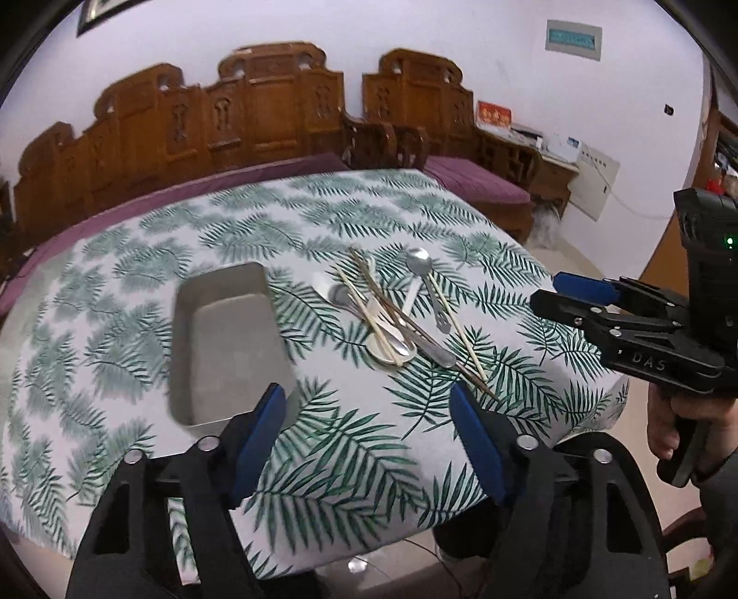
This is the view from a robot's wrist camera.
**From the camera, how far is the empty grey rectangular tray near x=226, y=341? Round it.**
31 cm

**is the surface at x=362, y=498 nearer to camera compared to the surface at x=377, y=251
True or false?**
true

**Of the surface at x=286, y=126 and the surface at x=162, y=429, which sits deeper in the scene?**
the surface at x=286, y=126

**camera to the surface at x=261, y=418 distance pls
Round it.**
10 cm

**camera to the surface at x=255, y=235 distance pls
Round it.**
48 cm

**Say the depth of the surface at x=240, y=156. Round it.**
109 cm

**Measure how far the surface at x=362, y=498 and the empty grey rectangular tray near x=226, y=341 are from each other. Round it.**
23 cm

